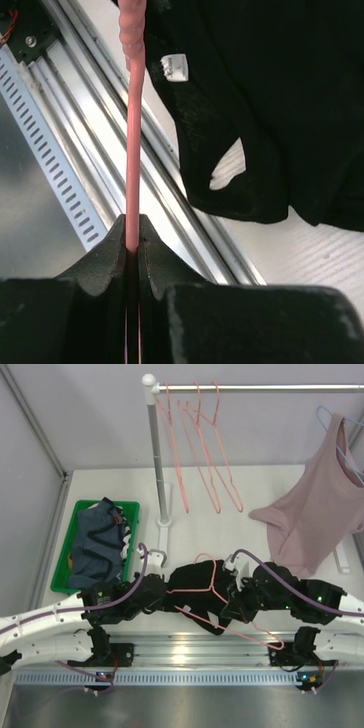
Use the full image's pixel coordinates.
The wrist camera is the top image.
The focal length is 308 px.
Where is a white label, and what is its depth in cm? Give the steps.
Location: (175, 65)
Opposite edges: (173, 54), (175, 81)
Apparent span = √((175 - 173)² + (81 - 54)²) = 27 px
Actual span ≈ 2.2 cm
Distance from the camera = focal length × actual span / apparent span = 308 × 2.2 / 27 = 25.1 cm
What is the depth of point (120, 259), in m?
0.09
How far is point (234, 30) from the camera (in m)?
0.23
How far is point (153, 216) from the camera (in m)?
0.33
